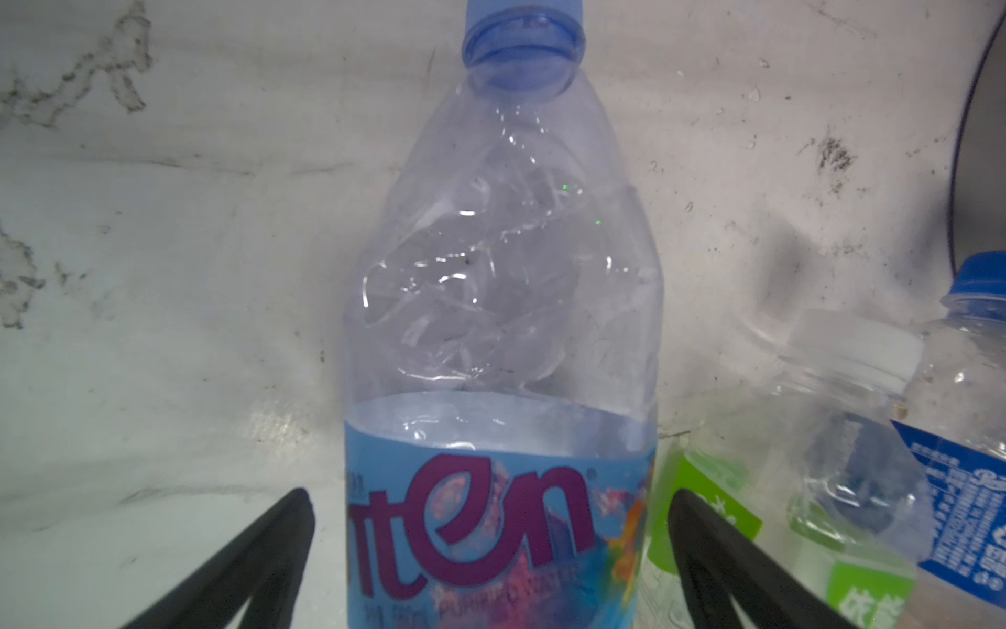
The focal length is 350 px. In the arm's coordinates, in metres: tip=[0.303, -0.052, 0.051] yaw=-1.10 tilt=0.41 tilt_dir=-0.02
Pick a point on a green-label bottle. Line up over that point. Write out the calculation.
Green-label bottle: pixel (717, 485)
Going straight down, the gripper lands at: (469, 447)
Error right in the picture ≈ 0.081 m
Error up in the picture ≈ -0.008 m
Picture right, in the arm's axes = (cos(yaw), sin(yaw)) = (cos(-1.10), sin(-1.10)) = (0.454, -0.891)
Picture up, in the arm's axes = (-sin(yaw), cos(yaw)) = (0.891, 0.454)
Move = error right × picture right + error up × picture up = 0.081 × (0.454, -0.891) + (-0.008) × (0.891, 0.454) = (0.030, -0.076) m
Target = tip + move = (0.303, -0.052) + (0.030, -0.076) = (0.333, -0.128) m
Length of the move = √(0.030² + (-0.076)²) = 0.082 m
Lined up already (within 0.02 m)? 0.082 ≥ 0.02, so no
